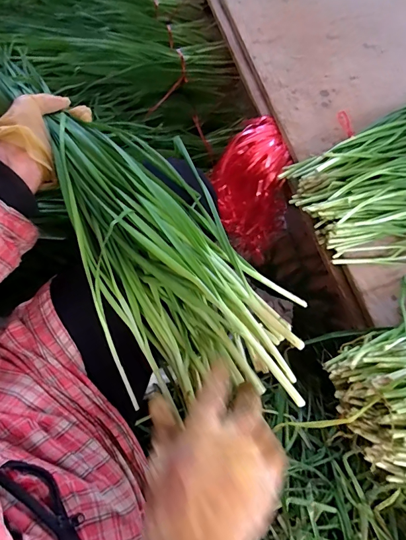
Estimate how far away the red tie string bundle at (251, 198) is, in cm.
56.3
